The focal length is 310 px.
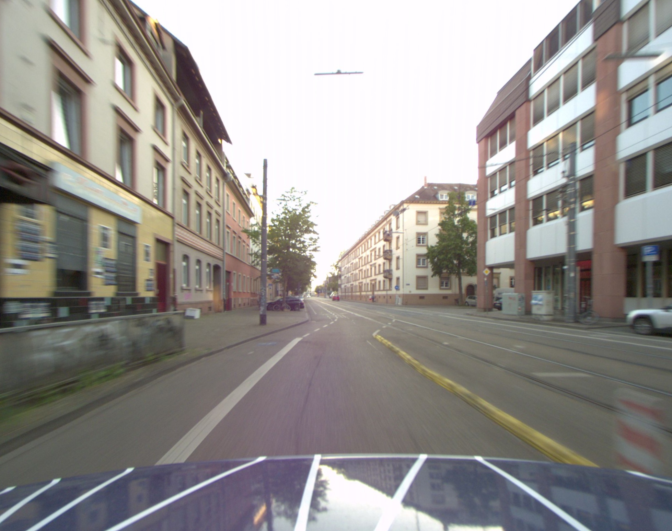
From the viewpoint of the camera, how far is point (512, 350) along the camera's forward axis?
9144mm

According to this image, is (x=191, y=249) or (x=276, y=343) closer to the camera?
(x=276, y=343)

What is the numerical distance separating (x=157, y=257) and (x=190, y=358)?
30.3ft

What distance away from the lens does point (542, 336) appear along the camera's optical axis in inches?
493

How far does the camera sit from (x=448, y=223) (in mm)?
43104

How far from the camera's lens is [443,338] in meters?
11.3

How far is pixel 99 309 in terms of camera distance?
9.21 m

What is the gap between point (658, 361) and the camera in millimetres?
7775

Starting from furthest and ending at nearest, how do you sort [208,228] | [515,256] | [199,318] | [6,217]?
[515,256]
[208,228]
[199,318]
[6,217]

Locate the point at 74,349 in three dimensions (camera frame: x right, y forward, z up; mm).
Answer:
(-3944, 4374, -1270)

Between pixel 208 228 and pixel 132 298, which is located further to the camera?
pixel 208 228

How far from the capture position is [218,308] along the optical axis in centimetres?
2421

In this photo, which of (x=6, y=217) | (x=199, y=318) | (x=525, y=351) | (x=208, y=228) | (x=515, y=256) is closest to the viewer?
(x=6, y=217)

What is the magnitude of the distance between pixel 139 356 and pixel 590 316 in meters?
18.9

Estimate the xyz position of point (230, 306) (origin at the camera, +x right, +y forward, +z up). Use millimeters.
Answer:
(-9628, 27639, -3803)

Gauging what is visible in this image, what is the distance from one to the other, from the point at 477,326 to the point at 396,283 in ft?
114

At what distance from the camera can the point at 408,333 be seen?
12661 mm

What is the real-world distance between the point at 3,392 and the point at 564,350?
1192cm

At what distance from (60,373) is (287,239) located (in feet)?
91.8

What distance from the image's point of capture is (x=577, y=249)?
16490 mm

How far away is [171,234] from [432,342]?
12.8 meters

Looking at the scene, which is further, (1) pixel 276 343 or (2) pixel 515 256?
(2) pixel 515 256

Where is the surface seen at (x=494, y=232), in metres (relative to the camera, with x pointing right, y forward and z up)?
(13.16, 27.56, 2.63)
